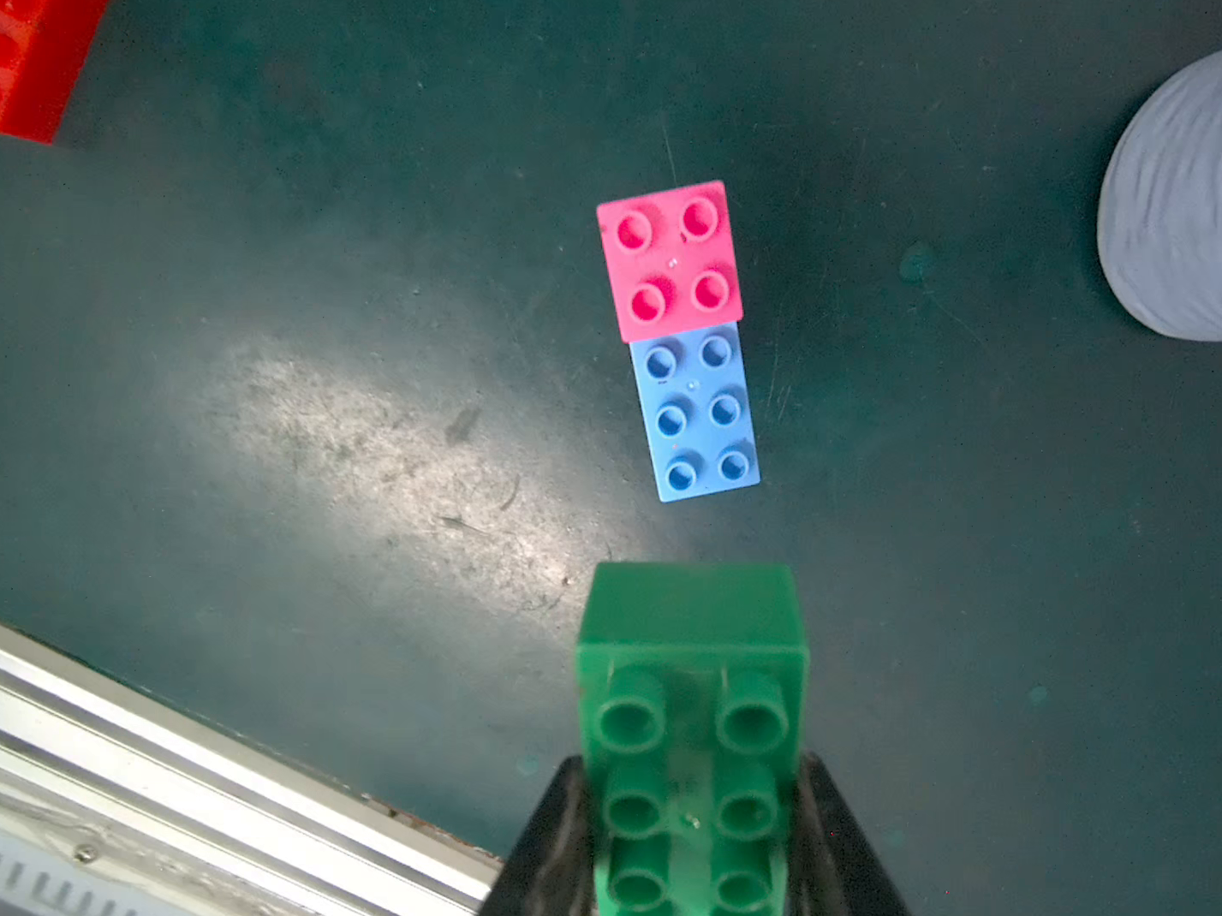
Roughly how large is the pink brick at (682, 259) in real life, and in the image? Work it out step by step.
Real size ≈ 3.3 cm
Edges: (609, 274), (733, 250)
Size in pixels = √((733 − 609)² + (274 − 250)²) = 126 px
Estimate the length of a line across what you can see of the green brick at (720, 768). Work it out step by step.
Real size ≈ 3.1 cm
Edges: (587, 767), (796, 770)
Size in pixels = √((796 − 587)² + (770 − 767)²) = 209 px
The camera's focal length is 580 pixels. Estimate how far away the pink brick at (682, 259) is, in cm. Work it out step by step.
Distance = focal length × real size ÷ size in pixels = 580 × 3.3 ÷ 126 = 15.2 cm
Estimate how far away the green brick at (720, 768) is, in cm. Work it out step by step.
Distance = focal length × real size ÷ size in pixels = 580 × 3.1 ÷ 209 = 8.6 cm
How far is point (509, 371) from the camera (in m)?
0.250
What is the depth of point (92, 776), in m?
0.283
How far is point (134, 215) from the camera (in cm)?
23.1
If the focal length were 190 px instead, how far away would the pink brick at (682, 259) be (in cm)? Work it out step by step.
Distance = focal length × real size ÷ size in pixels = 190 × 3.3 ÷ 126 = 5.0 cm
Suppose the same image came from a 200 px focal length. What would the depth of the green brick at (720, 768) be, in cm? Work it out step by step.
Distance = focal length × real size ÷ size in pixels = 200 × 3.1 ÷ 209 = 3.0 cm
